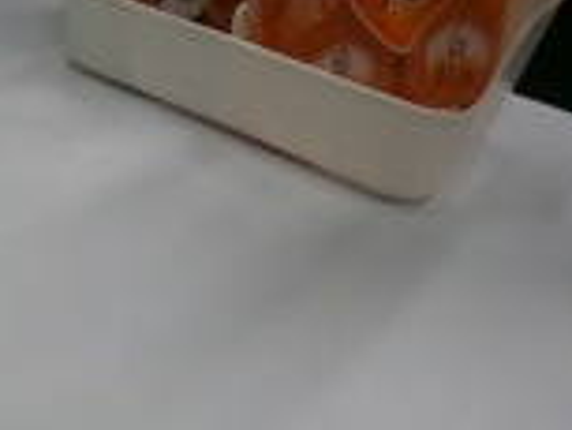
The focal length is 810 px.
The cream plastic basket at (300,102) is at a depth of 37.8 cm.
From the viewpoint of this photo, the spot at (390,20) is 37.6 cm away.
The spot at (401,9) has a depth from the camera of 37.3 cm.
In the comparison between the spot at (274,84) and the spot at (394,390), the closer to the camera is the spot at (394,390).
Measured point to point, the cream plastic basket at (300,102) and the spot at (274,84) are 1.5 cm apart.
